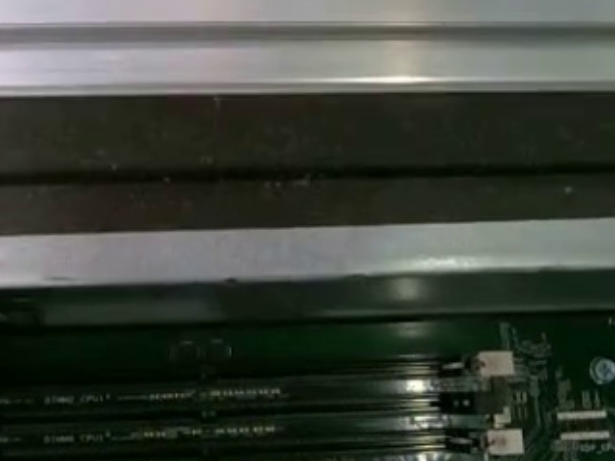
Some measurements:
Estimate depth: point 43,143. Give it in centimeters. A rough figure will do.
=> It's roughly 7 centimeters from the lens.
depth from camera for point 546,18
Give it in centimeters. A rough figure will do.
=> Maybe 29 centimeters.
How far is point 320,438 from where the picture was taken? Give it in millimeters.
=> Around 216 millimeters.
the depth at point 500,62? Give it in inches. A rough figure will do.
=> 11 inches.
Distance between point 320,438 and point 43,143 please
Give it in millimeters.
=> Around 163 millimeters, point to point.
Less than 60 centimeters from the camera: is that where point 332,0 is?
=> Yes.
